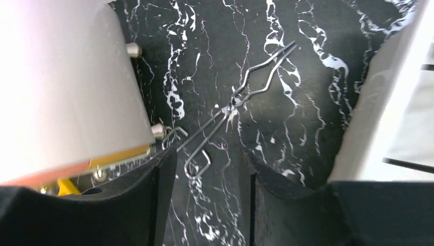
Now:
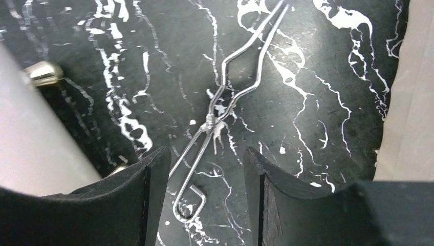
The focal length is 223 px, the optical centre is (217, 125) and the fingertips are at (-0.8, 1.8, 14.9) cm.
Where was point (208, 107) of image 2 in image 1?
[229, 98]
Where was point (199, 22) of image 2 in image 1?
[239, 42]
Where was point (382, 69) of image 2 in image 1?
[350, 100]
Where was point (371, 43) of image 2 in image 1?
[346, 81]
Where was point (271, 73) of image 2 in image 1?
[277, 85]
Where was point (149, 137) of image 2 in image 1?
[184, 109]
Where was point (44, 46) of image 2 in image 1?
[135, 34]
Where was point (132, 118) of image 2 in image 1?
[176, 93]
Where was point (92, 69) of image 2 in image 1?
[161, 55]
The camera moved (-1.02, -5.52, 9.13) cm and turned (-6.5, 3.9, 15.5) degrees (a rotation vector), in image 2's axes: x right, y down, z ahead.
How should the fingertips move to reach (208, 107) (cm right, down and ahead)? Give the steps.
Same point in image 1: (229, 98)
Lens distortion: small
Without the rotation = (229, 98) rotated by (6.5, -3.9, -15.5) degrees = (203, 72)
Disparity in y = 72 - 107 = -35 px
Pixels from centre = 72 - 125 = -53 px
Depth = (focal length * move down - pixels from centre * move ahead) / disparity = (223 * (-5.52) - (-53) * 9.13) / (-35) = (-1230.96 - (-483.89)) / (-35) = -747.07 / (-35) = 21.3 cm
Right of the camera = (x - centre x) * depth / focal length = (208 - 217) * 21.3 / 223 = -0.9 cm
Down from the camera = (y - centre y) * depth / focal length = (107 - 125) * 21.3 / 223 = -1.7 cm
Offset = (right, down, depth) - fingertips = (-0.9, -1.7, 21.3) - (-0.8, 1.8, 14.9) = (-0.1, -3.5, 6.4) cm
If I closed now, would that point be between the fingertips? no
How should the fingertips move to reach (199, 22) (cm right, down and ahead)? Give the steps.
Same point in image 1: (239, 42)
Lens distortion: small, but there's too little parallax to triangulate reliably
Depth ~ 19.3 cm
Right of the camera = (x - centre x) * depth / focal length = (199 - 217) * 19.3 / 223 = -1.6 cm
Down from the camera = (y - centre y) * depth / focal length = (22 - 125) * 19.3 / 223 = -8.9 cm
Offset = (right, down, depth) - fingertips = (-1.6, -8.9, 19.3) - (-0.8, 1.8, 14.9) = (-0.8, -10.7, 4.4) cm
If I closed now, would that point be between the fingertips? no
